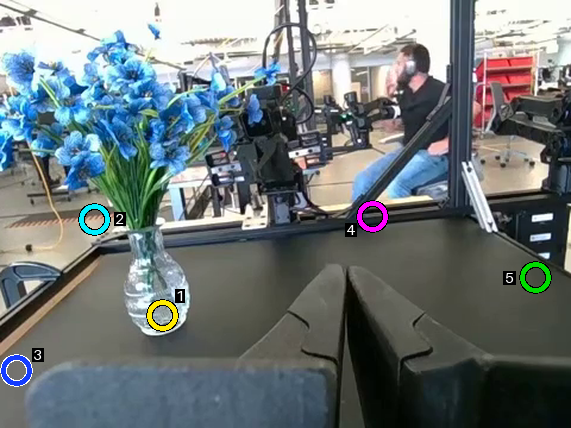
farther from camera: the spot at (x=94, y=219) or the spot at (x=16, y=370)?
The spot at (x=94, y=219), I'd say.

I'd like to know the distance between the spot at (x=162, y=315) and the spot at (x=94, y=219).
That's roughly 443.7 centimetres.

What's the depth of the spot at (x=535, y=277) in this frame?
I'd estimate 49.4 centimetres.

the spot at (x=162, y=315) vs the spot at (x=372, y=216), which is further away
That would be the spot at (x=372, y=216).

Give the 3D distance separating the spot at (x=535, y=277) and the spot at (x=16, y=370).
That's roughly 64.3 centimetres.

